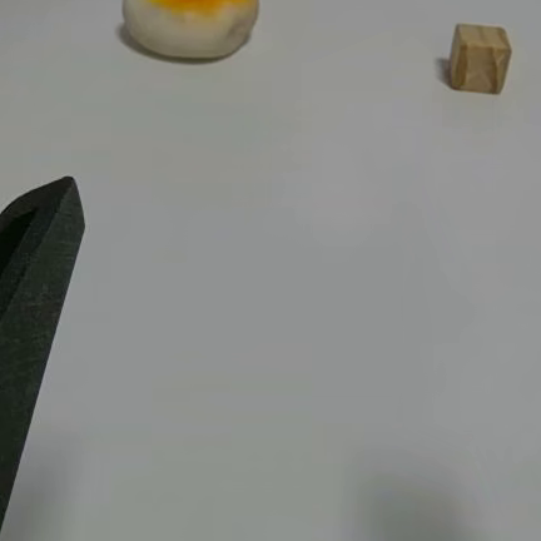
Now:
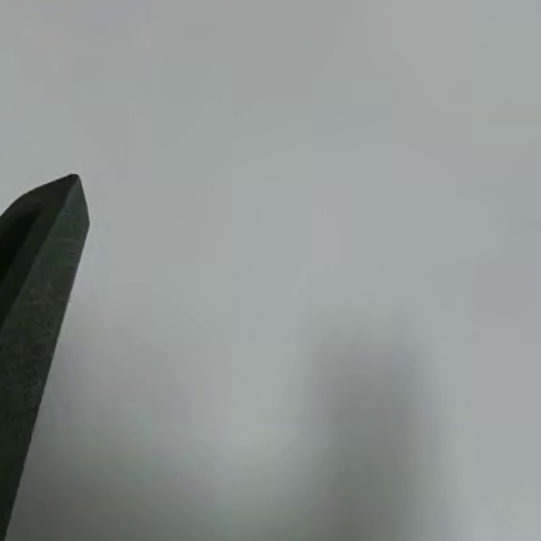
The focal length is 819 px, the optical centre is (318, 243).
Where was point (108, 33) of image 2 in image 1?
[193, 147]
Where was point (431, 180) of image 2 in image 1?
[493, 266]
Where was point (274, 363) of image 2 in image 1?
[346, 407]
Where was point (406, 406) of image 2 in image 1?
[481, 452]
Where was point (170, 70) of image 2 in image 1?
[248, 175]
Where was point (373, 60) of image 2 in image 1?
[433, 175]
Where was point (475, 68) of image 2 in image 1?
[528, 184]
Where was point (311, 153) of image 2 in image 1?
[377, 241]
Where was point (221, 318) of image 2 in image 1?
[292, 366]
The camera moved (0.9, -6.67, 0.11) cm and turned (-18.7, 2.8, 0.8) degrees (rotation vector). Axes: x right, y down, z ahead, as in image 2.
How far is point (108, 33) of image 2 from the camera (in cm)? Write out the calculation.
Same point in image 1: (193, 147)
Lens distortion: small
With the camera's turn undone = (193, 147) rotated by (18.7, -2.8, -0.8) degrees = (133, -146)
Parallax in y = -146 − 33 = -179 px
Pixels from centre = -146 − 243 = -389 px
Depth = (focal length × move down − pixels from centre × move ahead) / parallax = (819 × (-6.67) − (-389) × 0.11) / (-179) = (-5462.73 − (-42.79)) / (-179) = -5419.94 / (-179) = 30.3 cm
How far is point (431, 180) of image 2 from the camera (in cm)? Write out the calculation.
Same point in image 1: (493, 266)
Lens distortion: small
With the camera's turn undone = (493, 266) rotated by (18.7, -2.8, -0.8) degrees = (457, -10)
Parallax in y = -10 − 180 = -190 px
Pixels from centre = -10 − 243 = -253 px
Depth = (focal length × move down − pixels from centre × move ahead) / parallax = (819 × (-6.67) − (-253) × 0.11) / (-190) = (-5462.73 − (-27.83)) / (-190) = -5434.9 / (-190) = 28.6 cm
